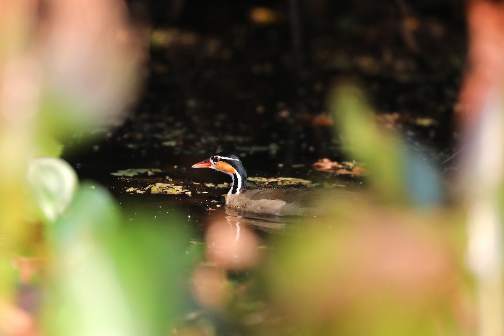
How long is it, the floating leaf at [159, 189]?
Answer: around 0.11 meters
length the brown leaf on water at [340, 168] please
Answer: around 0.10 meters
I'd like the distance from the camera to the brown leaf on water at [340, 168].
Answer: around 2.15 meters
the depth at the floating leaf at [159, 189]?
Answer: around 1.98 meters
